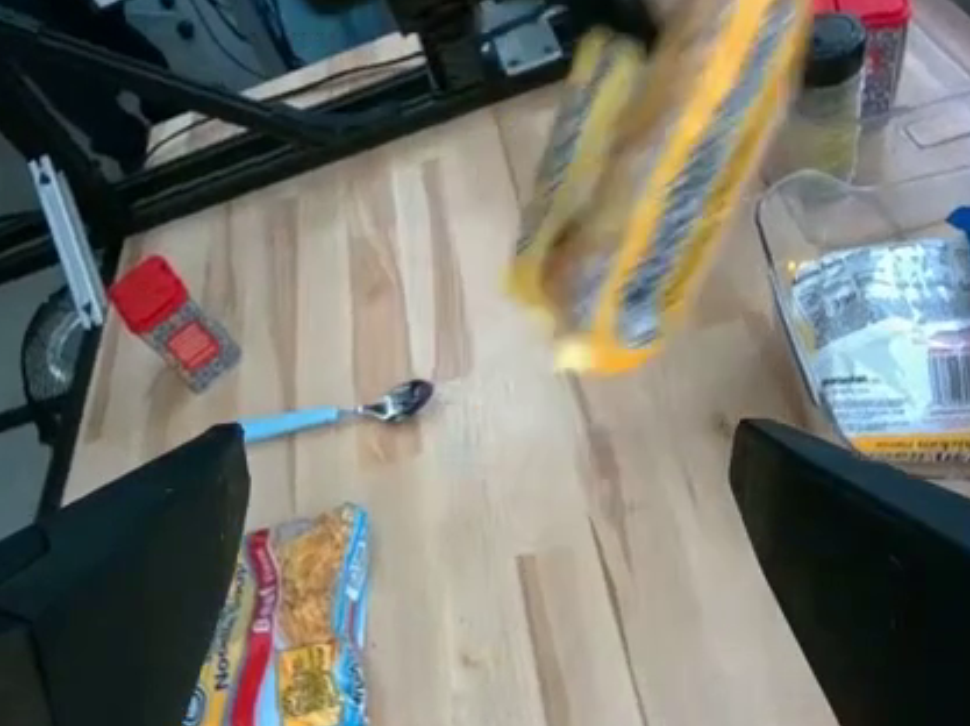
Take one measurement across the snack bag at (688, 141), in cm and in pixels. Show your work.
Real size ≈ 4.4 cm
Endpoints: (624, 110), (754, 173)
Apparent size = √((754 - 624)² + (173 - 110)²) = 144 px
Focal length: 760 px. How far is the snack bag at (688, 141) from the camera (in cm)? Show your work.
Distance from the camera = focal length · real size / apparent size = 760 · 4.4 / 144 = 23.2 cm
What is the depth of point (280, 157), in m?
0.700
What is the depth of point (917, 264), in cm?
37.3
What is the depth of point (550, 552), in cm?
40.3
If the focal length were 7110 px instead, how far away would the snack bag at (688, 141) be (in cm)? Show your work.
Distance from the camera = focal length · real size / apparent size = 7110 · 4.4 / 144 = 217.3 cm
